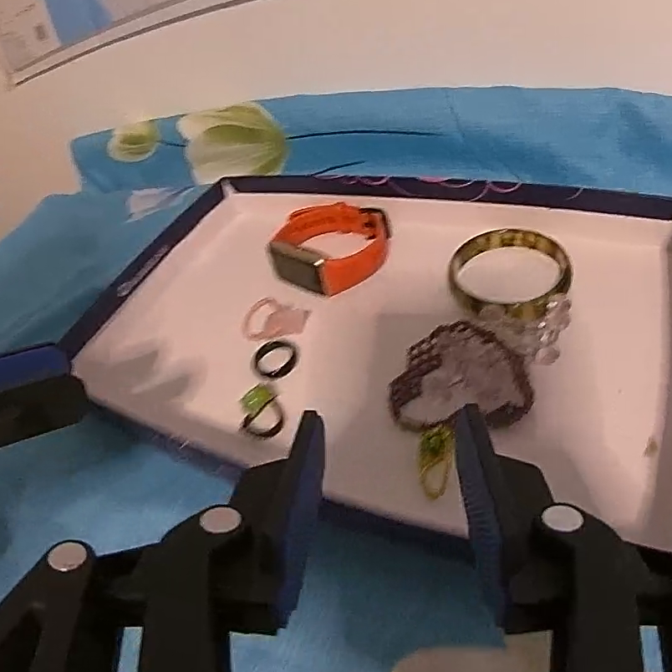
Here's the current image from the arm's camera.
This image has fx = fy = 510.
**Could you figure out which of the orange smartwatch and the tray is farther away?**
The orange smartwatch

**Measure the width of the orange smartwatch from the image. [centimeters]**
6.6 cm

